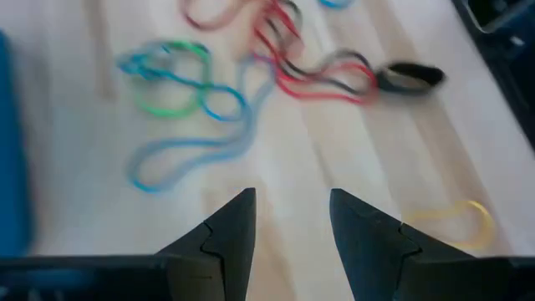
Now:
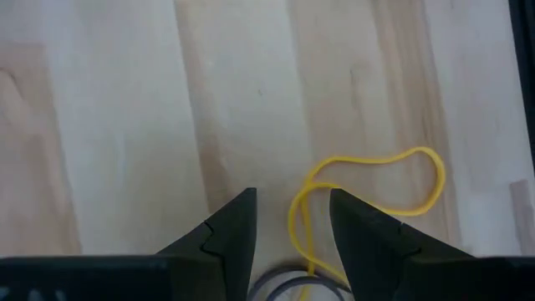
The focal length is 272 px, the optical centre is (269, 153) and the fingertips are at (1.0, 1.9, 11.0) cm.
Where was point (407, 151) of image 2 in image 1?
[459, 205]
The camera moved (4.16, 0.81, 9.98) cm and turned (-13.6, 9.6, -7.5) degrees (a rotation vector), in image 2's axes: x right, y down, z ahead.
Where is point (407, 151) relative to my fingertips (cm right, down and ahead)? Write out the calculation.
Match in image 1: (459, 205)
Lens distortion: small, but the parallax is too slight for a reliable depth
Estimated depth ≈ 13.2 cm
Right of the camera = (x - centre x) · depth / focal length = (407 - 269) · 13.2 / 272 = 6.7 cm
Down from the camera = (y - centre y) · depth / focal length = (151 - 153) · 13.2 / 272 = -0.1 cm
Offset = (right, down, depth) - fingertips = (6.7, -0.1, 13.2) - (1.0, 1.9, 11.0) = (5.7, -2.0, 2.2) cm
Is that point where the fingertips would close? no
